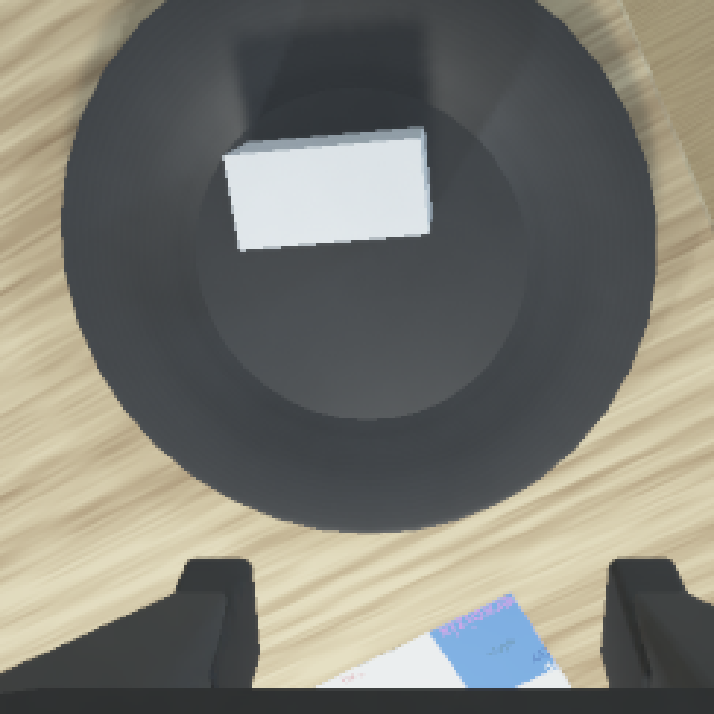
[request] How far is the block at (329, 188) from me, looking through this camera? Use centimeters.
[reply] 36.5 centimeters
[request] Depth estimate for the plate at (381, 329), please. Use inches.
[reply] 16.7 inches
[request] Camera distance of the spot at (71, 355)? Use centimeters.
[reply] 44.6 centimeters
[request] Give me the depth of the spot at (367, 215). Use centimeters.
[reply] 36.6 centimeters
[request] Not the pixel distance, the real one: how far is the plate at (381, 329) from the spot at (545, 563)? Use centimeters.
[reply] 13.8 centimeters
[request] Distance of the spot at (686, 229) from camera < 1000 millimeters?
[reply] Yes
